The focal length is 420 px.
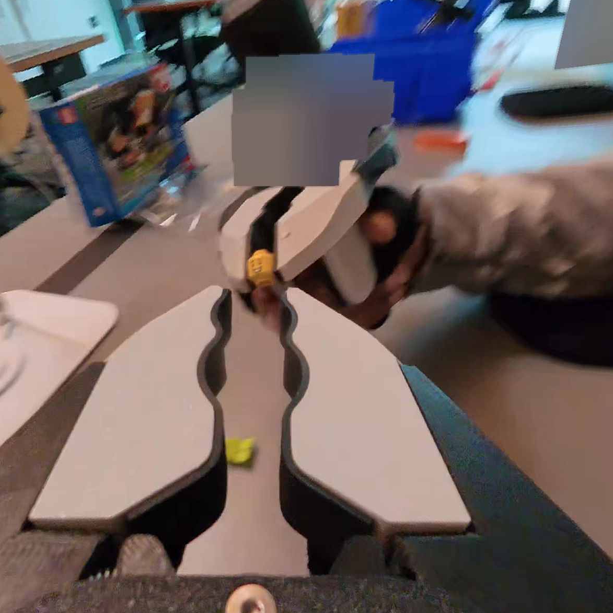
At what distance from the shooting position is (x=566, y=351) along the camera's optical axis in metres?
0.311

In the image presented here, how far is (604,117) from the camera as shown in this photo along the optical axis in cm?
66.8

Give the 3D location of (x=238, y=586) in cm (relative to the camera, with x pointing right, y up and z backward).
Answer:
(-0.9, -3.4, -4.9)

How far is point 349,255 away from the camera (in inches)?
7.30

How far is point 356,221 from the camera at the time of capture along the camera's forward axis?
0.190 meters

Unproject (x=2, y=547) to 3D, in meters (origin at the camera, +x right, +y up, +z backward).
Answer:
(-0.042, -0.034, -0.052)

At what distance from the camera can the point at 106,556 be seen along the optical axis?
0.185ft

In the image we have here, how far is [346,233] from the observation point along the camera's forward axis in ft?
0.605

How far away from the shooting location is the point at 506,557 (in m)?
0.062

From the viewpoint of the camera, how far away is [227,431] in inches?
10.98

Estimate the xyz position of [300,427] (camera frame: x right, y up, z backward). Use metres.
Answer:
(-0.002, -0.023, -0.078)

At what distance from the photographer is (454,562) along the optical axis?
0.197 ft
